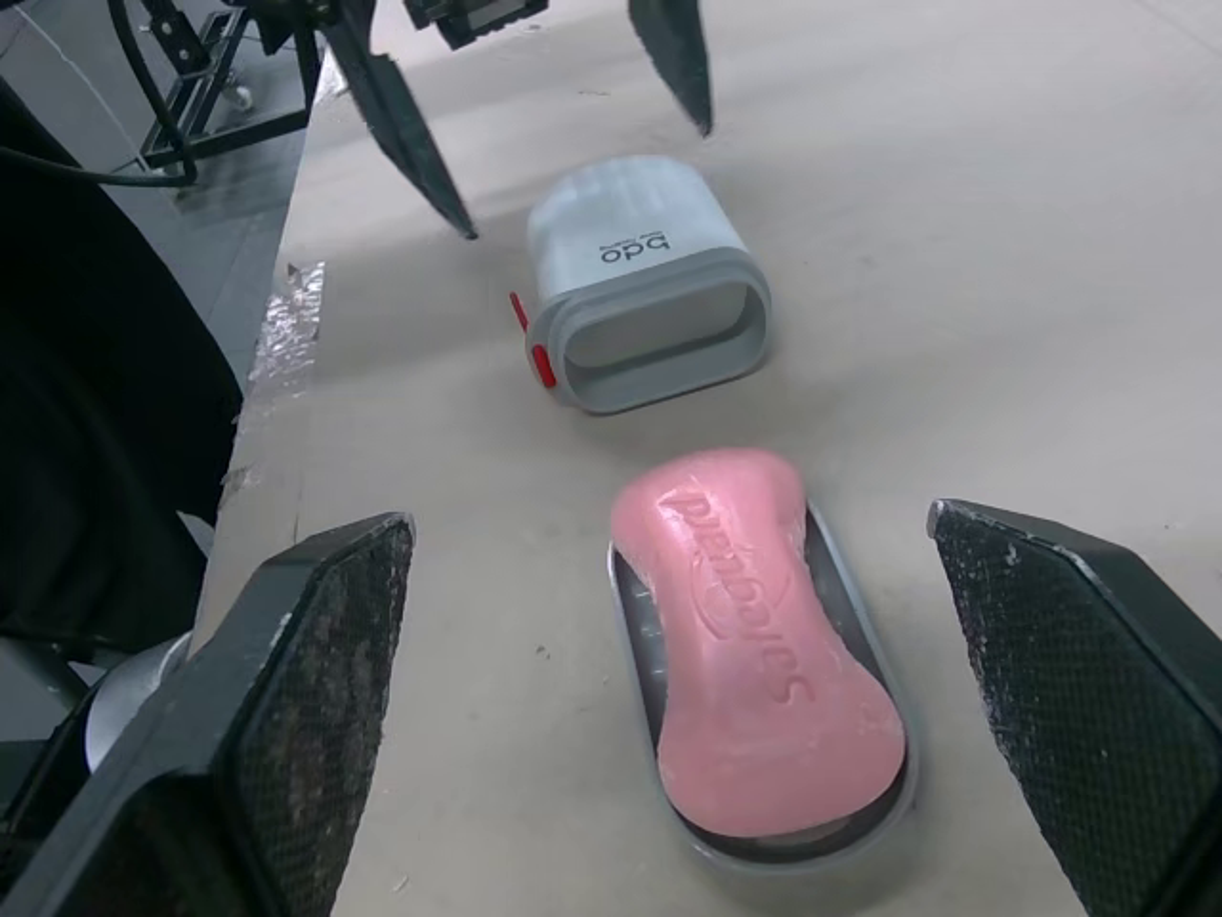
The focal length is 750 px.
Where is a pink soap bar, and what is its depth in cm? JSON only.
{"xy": [783, 736], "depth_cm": 13.7}
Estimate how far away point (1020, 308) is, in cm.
23.1
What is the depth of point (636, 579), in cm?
18.7
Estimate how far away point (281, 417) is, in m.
0.263
